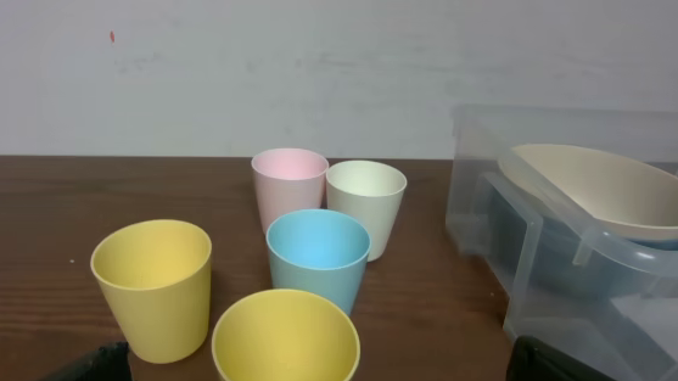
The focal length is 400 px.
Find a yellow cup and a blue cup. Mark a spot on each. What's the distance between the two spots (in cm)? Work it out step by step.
Yellow cup: pixel (151, 262), depth ≈ 29.3 cm
Blue cup: pixel (318, 241), depth ≈ 32.2 cm
Offset in the image plane ≈ 12.5 cm
Depth offset = 32.2 − 29.3 = 2.9 cm
Straight-line distance = √(offset in the image plane² + depth offset²) = √(12.5² + 2.9²) = 12.8 cm
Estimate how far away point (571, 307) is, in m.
0.265
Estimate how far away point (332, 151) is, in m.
0.602
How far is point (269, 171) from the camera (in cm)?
40.5
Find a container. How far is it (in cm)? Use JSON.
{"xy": [603, 290], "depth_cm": 23.7}
